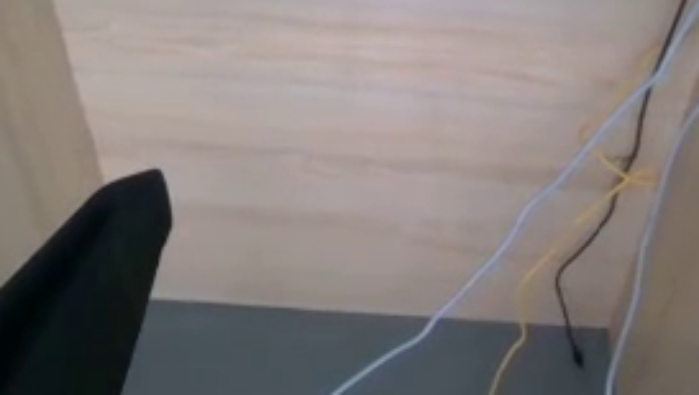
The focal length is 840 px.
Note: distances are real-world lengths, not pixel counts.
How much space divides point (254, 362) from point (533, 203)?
0.476 m

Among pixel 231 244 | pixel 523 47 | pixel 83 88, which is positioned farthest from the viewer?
pixel 231 244

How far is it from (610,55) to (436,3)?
207 millimetres

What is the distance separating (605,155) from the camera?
1.052 meters

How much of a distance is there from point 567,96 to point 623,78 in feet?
0.225

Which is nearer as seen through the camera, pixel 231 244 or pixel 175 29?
pixel 175 29

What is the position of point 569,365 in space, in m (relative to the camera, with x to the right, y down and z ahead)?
(0.332, 0.253, 1.251)

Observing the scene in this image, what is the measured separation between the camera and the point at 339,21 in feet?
3.215

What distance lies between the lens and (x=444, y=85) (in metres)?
1.022

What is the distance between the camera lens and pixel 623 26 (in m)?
0.935

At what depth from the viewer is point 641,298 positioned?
1122mm

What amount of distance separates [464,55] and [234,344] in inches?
22.98

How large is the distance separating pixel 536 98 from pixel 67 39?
0.552 metres

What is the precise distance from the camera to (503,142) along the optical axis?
1.072 metres

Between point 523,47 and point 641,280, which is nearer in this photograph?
point 523,47

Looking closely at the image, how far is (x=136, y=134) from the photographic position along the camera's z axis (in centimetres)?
113.7

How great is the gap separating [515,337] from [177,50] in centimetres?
64.1

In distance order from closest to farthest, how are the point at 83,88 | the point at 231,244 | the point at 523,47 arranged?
the point at 523,47 < the point at 83,88 < the point at 231,244

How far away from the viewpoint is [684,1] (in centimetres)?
90.0

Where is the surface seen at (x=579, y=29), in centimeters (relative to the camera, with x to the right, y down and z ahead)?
(25.9, -18.4, 94.6)

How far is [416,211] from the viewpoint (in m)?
1.178

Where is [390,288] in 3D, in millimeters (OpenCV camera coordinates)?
(67, 141, 1299)
